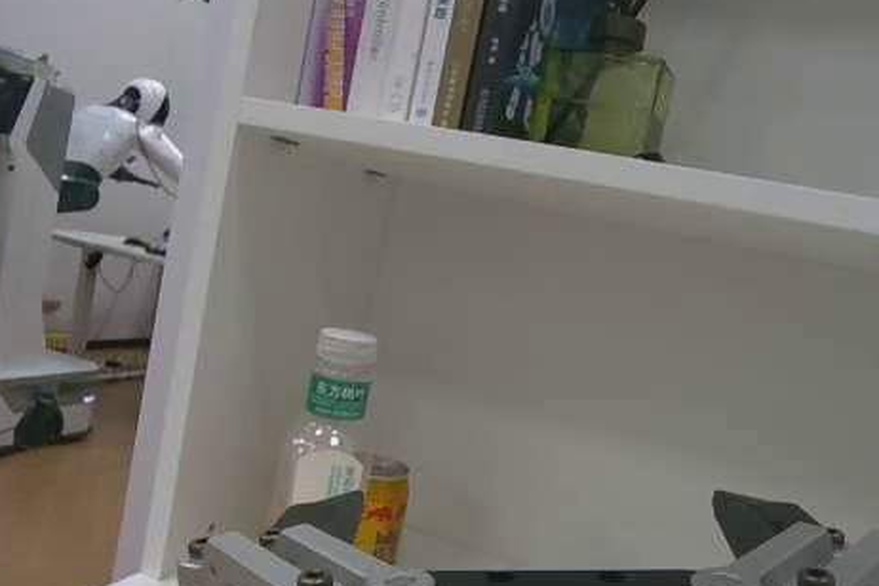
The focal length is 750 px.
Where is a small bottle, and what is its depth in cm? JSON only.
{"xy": [605, 94], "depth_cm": 53.0}
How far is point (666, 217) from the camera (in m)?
0.526
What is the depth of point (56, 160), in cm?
250.1
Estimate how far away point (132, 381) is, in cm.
372.9
